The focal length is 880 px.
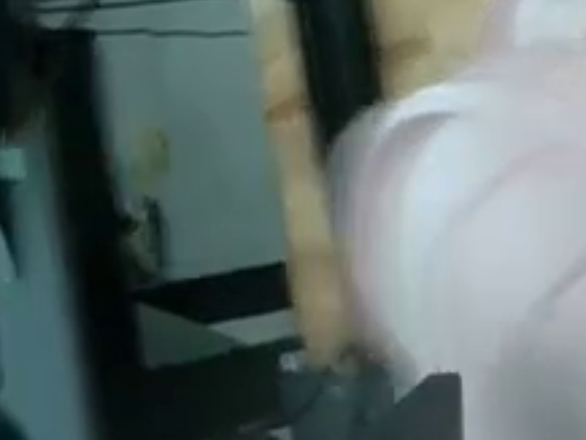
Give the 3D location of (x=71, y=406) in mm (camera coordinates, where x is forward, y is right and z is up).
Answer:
(829, -188, -165)

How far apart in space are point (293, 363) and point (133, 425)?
0.180 m

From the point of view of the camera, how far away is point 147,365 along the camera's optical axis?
0.840 meters

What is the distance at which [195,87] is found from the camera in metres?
3.152

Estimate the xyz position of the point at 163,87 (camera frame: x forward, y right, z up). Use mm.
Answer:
(3461, -454, 487)

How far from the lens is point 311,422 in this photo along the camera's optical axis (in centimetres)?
59.9

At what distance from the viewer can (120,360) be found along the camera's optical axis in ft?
2.678

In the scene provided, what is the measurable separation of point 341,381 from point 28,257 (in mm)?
399

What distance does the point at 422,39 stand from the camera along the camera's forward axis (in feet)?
1.695

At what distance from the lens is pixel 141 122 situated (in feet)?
12.341

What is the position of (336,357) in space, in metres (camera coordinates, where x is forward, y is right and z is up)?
(0.643, 0.033, -0.100)

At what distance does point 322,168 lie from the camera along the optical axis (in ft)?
2.076

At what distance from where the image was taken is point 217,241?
10.546ft

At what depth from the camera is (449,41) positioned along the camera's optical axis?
0.491 m
